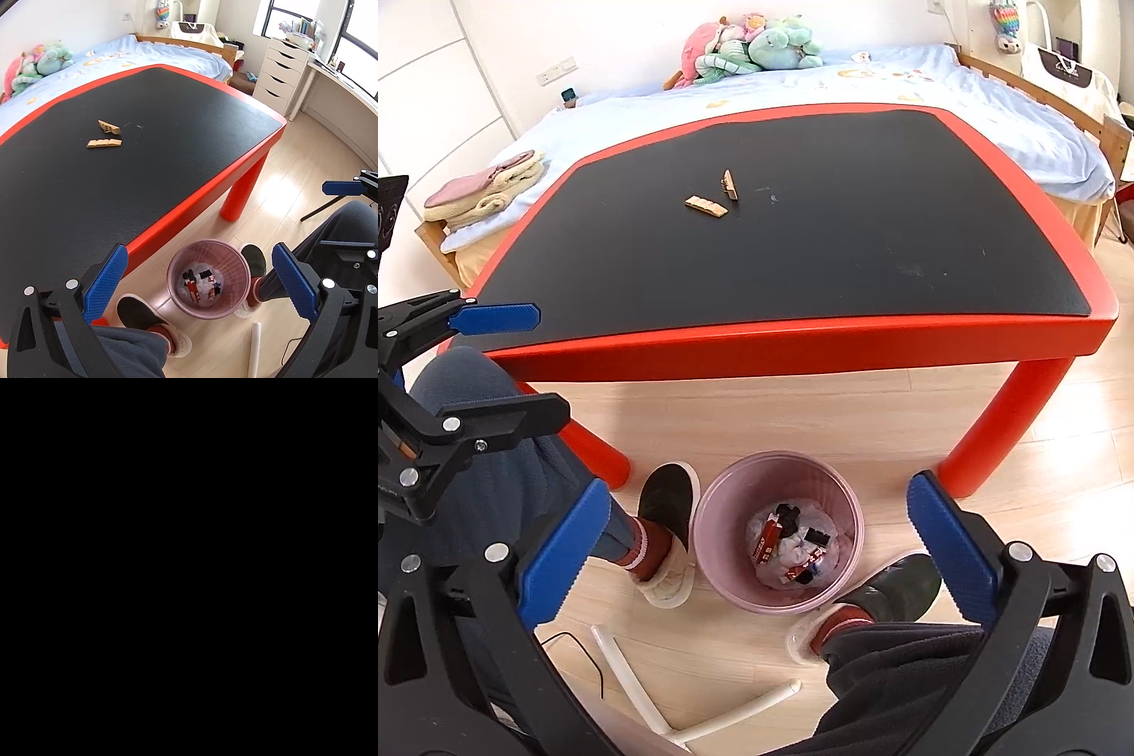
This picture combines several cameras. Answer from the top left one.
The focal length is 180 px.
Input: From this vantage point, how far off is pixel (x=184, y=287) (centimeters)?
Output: 52.9 cm.
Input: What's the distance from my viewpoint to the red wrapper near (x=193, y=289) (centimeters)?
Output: Roughly 51.0 cm from the viewpoint.
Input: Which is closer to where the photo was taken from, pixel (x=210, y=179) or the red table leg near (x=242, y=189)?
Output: I'd say pixel (x=210, y=179).
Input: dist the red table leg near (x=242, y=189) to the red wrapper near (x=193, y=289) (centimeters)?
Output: roughly 36.3 cm
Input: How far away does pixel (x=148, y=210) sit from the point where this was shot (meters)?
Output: Somewhere near 0.196 m.
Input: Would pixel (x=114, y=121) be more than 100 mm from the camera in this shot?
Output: Yes
